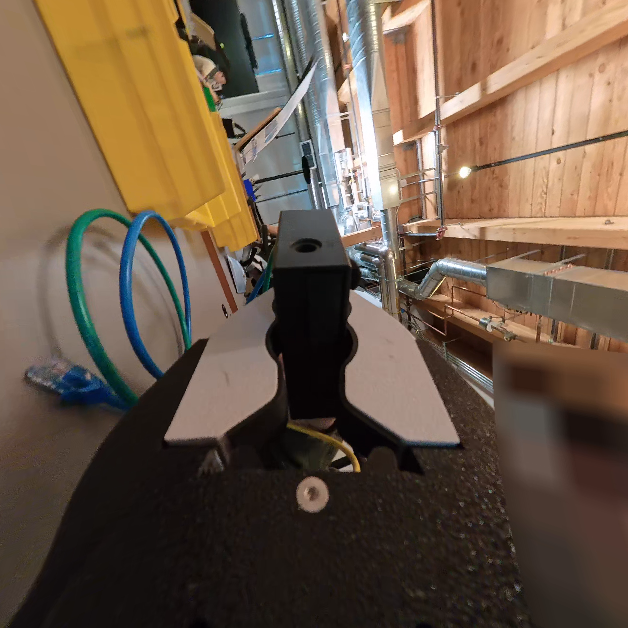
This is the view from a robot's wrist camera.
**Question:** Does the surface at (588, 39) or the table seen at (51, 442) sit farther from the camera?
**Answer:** The surface at (588, 39)

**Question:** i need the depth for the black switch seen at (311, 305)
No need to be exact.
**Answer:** Roughly 9cm

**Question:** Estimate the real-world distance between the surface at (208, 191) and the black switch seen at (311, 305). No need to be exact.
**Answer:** Roughly 24cm

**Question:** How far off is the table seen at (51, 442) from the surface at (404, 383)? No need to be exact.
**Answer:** Roughly 16cm

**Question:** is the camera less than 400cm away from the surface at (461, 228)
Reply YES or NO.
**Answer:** YES

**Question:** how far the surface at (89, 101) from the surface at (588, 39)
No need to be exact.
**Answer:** Roughly 270cm

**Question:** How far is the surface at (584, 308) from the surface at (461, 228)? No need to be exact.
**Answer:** Roughly 165cm

